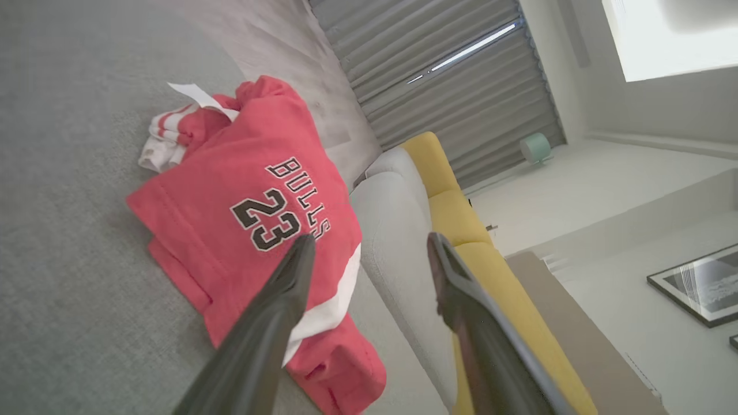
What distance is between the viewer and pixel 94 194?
14.3 cm

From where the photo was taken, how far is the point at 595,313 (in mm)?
1514

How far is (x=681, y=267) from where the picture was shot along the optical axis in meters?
1.45

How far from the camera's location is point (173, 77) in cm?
23.8

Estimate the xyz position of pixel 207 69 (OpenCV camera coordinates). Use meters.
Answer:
(-0.172, -0.162, 0.296)

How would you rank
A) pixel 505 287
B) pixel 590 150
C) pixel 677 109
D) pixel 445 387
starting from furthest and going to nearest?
pixel 590 150 > pixel 677 109 > pixel 505 287 > pixel 445 387

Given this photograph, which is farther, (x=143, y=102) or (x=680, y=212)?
(x=680, y=212)

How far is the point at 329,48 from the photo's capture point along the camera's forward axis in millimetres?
3200

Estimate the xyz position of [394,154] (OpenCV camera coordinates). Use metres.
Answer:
(0.204, -0.528, 2.241)

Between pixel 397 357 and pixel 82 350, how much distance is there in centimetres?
37.6

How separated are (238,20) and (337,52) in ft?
7.61

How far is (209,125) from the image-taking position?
7.11 inches

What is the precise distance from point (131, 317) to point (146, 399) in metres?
0.04

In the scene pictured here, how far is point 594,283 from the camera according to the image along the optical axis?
1.70 meters

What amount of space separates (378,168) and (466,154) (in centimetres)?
213.0

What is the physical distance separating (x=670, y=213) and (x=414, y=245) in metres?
1.89

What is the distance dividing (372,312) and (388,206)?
2.003ft

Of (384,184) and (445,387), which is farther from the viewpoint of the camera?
(384,184)

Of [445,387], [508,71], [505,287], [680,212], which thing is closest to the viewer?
[445,387]

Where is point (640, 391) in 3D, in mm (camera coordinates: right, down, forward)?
(918, 577, 891)

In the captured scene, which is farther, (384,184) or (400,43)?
(400,43)

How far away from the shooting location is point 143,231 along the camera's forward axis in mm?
157

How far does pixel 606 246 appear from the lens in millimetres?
1803
